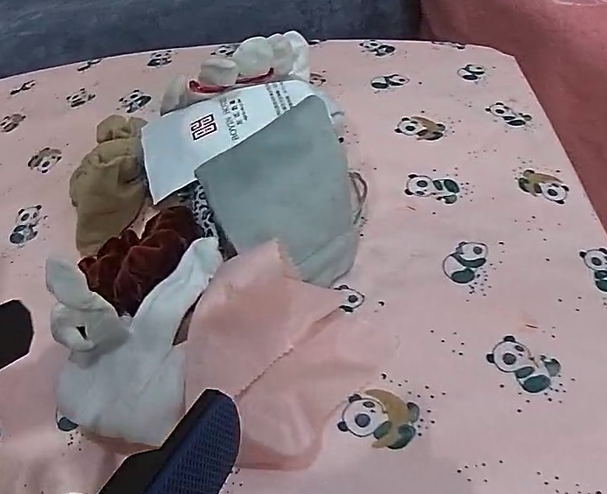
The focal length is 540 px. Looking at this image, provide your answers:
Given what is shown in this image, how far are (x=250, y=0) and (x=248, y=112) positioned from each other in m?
0.436

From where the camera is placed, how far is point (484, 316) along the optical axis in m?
0.267

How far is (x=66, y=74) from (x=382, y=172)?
0.358 metres

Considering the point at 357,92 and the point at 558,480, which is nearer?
the point at 558,480

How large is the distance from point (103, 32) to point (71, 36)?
0.042 metres

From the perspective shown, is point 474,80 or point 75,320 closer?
point 75,320

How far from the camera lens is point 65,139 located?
0.414 metres

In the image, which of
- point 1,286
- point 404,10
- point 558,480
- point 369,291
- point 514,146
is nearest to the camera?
point 558,480

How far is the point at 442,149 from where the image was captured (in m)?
0.362

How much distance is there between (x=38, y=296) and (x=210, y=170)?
141 millimetres

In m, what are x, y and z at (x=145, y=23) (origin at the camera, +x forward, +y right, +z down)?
(0.614, -0.210, -0.267)

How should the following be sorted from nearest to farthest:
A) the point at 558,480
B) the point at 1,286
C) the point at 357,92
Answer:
the point at 558,480 < the point at 1,286 < the point at 357,92

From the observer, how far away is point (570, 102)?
0.480m

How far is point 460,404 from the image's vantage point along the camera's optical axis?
23.4 cm

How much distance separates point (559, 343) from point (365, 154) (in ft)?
0.601

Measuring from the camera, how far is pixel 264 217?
0.258m

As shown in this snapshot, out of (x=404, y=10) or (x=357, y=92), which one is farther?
(x=404, y=10)

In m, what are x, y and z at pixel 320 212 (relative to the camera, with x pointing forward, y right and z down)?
(0.270, 0.008, -0.017)

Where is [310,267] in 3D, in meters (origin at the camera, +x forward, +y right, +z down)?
(0.273, 0.003, 0.010)

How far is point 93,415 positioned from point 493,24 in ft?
1.825

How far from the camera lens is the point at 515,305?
0.268 m

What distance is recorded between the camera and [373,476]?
21.7 cm

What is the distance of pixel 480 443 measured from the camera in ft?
0.720
